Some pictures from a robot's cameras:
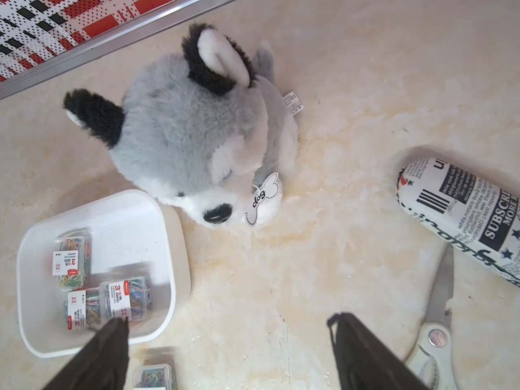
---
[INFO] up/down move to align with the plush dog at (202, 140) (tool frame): 3.6 cm up
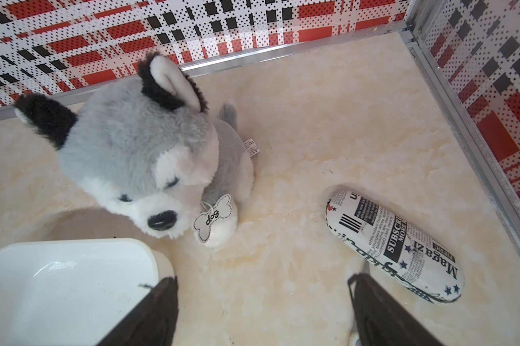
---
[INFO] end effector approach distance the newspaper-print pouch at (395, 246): 13.1 cm
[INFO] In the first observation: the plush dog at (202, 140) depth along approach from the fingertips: 9.0 cm
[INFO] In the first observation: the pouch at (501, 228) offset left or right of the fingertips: 23.5 cm right
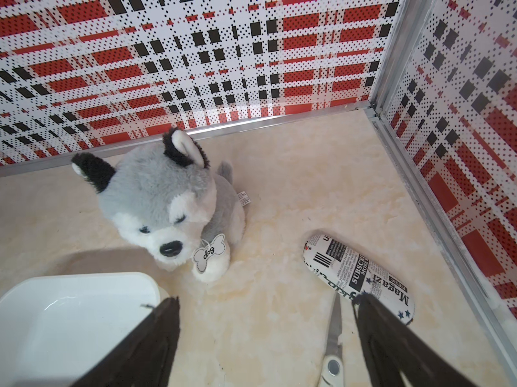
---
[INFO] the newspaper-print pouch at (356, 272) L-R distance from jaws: 12.6 cm right
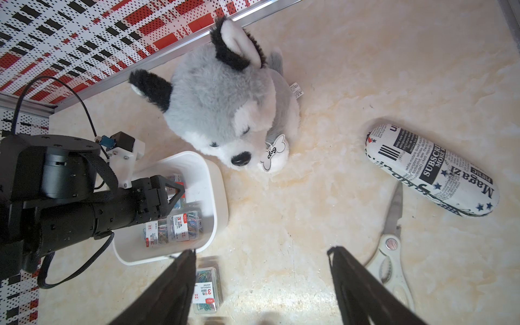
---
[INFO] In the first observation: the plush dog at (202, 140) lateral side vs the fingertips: left
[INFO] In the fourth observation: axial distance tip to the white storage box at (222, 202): 20.7 cm
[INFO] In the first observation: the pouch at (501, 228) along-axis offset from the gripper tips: 13.6 cm
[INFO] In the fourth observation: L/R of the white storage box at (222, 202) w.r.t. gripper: left
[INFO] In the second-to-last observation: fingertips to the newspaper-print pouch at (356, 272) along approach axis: 16.6 cm
